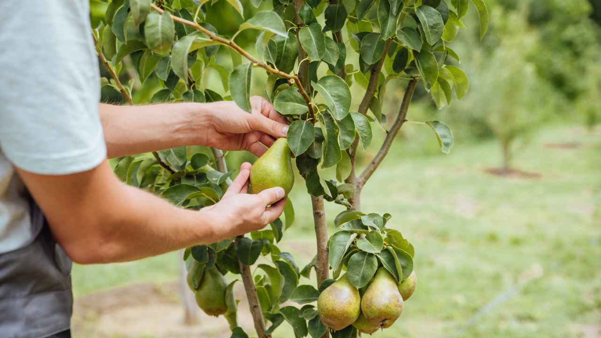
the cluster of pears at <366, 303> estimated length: 15 cm
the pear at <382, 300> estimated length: 9 cm
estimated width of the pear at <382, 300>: 6 cm
